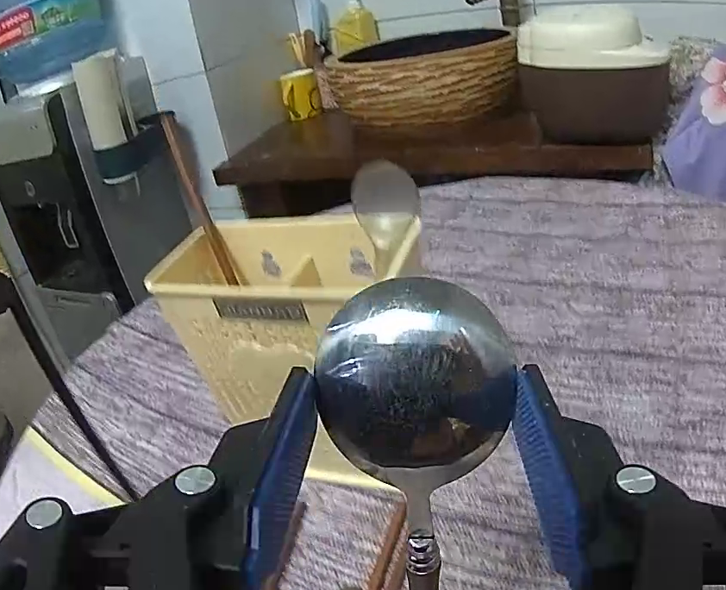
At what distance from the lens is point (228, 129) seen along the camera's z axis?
3.375 feet

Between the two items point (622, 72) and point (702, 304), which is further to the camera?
point (622, 72)

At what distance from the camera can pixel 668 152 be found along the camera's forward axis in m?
0.658

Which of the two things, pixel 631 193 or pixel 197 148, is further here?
pixel 197 148

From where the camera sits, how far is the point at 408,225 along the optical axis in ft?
0.864

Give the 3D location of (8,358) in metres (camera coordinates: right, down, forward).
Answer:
(-0.831, 0.167, 1.032)

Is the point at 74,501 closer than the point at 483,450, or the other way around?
the point at 483,450

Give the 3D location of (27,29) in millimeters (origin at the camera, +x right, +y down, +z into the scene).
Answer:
(-648, -469, 755)

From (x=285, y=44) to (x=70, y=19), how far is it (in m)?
0.540

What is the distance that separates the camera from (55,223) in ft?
3.179

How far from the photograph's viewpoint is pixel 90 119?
2.707 ft

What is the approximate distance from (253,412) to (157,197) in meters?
0.885

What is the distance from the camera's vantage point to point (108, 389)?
17.87 inches

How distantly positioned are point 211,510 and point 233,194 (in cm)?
107.2

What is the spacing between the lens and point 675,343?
0.347 meters

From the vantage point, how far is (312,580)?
272mm

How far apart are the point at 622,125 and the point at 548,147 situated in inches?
4.64
